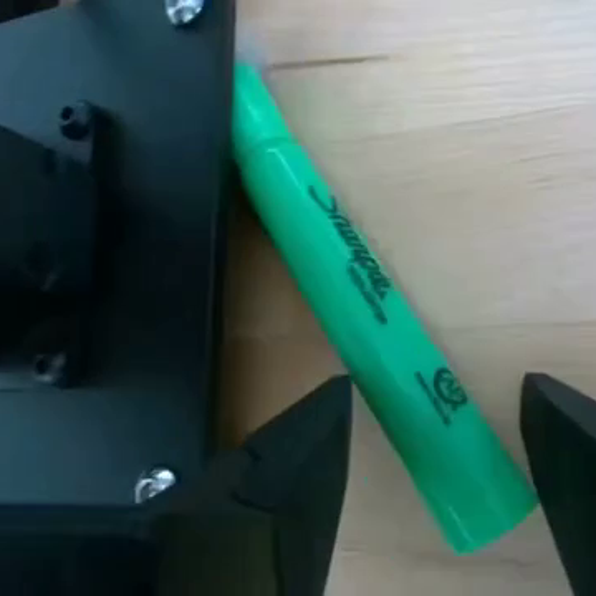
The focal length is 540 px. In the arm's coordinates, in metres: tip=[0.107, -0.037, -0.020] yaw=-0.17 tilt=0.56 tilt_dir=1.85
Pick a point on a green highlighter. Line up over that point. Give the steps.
Green highlighter: at (376, 323)
Where the gripper would land: (422, 396)
Gap right in the picture ~ -0.006 m
Gap up in the picture ~ 0.014 m
Picture right, in the arm's axes = (cos(yaw), sin(yaw)) = (cos(-0.17), sin(-0.17)) = (0.986, -0.169)
Picture up, in the arm's axes = (-sin(yaw), cos(yaw)) = (0.169, 0.986)
Move = gap right * picture right + gap up * picture up = -0.006 * (0.986, -0.169) + 0.014 * (0.169, 0.986) = (-0.004, 0.015) m
Goal = tip + move = (0.107, -0.037) + (-0.004, 0.015) = (0.103, -0.022) m
Length of the move = sqrt((-0.004)**2 + 0.015**2) = 0.016 m
Lined up to begin with (within 0.02 m)? 0.016 < 0.02, so yes
